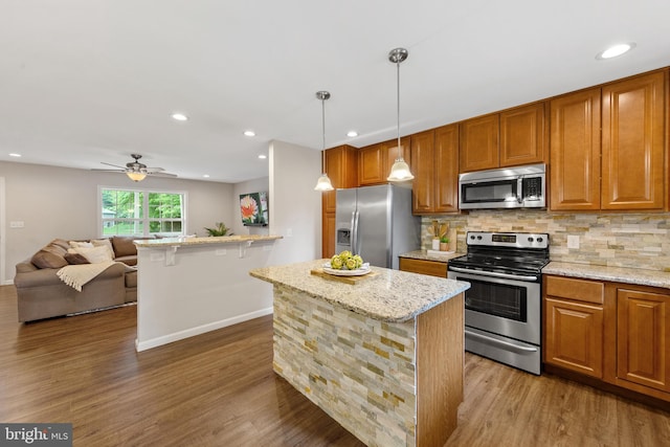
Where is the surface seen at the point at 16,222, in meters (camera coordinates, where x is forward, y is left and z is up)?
(5.15, 6.06, 0.02)

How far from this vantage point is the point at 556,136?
2393 millimetres

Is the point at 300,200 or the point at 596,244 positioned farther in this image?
the point at 300,200

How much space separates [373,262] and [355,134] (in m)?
1.59

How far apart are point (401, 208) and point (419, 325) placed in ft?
6.67

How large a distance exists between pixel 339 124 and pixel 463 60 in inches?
56.8

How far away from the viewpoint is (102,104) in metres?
2.52

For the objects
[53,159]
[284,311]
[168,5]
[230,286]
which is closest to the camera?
[168,5]

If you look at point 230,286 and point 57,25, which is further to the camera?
point 230,286

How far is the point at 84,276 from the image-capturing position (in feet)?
11.8

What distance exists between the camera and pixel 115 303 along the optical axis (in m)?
3.96

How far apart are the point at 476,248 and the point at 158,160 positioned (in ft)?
17.8

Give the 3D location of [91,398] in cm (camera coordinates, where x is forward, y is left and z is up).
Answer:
(196, 176, -127)

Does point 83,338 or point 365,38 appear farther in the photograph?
point 83,338

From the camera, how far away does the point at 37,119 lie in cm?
290

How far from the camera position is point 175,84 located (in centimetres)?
215

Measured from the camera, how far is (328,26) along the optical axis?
1.52 metres

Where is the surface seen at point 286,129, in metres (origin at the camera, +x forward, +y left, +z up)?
(3.19, 0.57, 1.11)

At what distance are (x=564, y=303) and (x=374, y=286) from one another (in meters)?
1.67

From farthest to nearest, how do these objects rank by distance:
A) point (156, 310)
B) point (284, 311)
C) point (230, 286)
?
point (230, 286) → point (156, 310) → point (284, 311)

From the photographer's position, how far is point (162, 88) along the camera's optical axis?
2.22 metres

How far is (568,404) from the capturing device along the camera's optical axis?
1895mm

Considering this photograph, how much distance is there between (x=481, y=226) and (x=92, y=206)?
7.52 m
